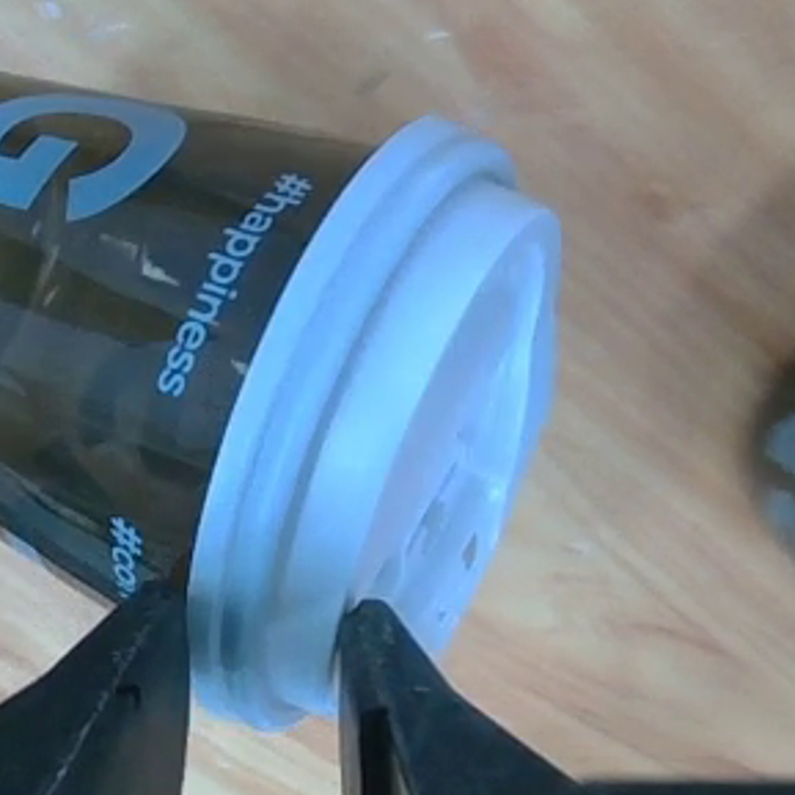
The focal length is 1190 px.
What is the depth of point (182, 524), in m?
0.14
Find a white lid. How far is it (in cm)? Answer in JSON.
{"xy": [380, 444], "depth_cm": 13.3}
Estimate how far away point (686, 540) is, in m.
0.30
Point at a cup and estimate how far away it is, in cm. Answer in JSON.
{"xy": [177, 323], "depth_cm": 14.0}
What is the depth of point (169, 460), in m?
0.14
